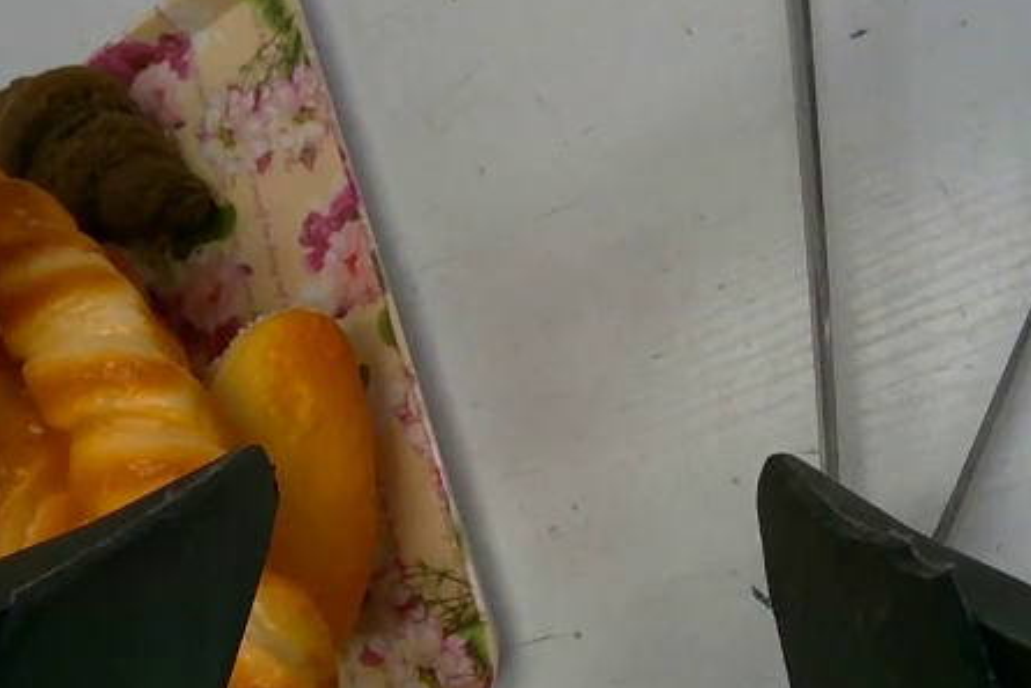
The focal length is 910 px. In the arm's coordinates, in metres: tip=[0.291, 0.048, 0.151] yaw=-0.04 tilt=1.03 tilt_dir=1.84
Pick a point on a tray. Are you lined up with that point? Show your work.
Tray: pixel (218, 61)
Where the gripper would land, going straight down: (736, 460)
Gap right in the picture ~ -0.206 m
Gap up in the picture ~ 0.156 m
Picture right, in the arm's axes = (cos(yaw), sin(yaw)) = (cos(-0.04), sin(-0.04)) = (0.999, -0.040)
Picture up, in the arm's axes = (-sin(yaw), cos(yaw)) = (0.040, 0.999)
Move = gap right * picture right + gap up * picture up = -0.206 * (0.999, -0.040) + 0.156 * (0.040, 0.999) = (-0.200, 0.164) m
Goal = tip + move = (0.291, 0.048) + (-0.200, 0.164) = (0.091, 0.212) m
Distance to move = sqrt((-0.200)**2 + 0.164**2) = 0.259 m
Lined up (within 0.02 m)? 0.259 >= 0.02, so no
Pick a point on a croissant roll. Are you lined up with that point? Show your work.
Croissant roll: pixel (66, 128)
Where the gripper would land, going straight down: (736, 460)
Gap right in the picture ~ -0.239 m
Gap up in the picture ~ 0.120 m
Picture right, in the arm's axes = (cos(yaw), sin(yaw)) = (cos(-0.04), sin(-0.04)) = (0.999, -0.040)
Picture up, in the arm's axes = (-sin(yaw), cos(yaw)) = (0.040, 0.999)
Move = gap right * picture right + gap up * picture up = -0.239 * (0.999, -0.040) + 0.120 * (0.040, 0.999) = (-0.234, 0.129) m
Goal = tip + move = (0.291, 0.048) + (-0.234, 0.129) = (0.057, 0.177) m
Distance to move = sqrt((-0.234)**2 + 0.129**2) = 0.267 m
Lined up (within 0.02 m)? 0.267 >= 0.02, so no
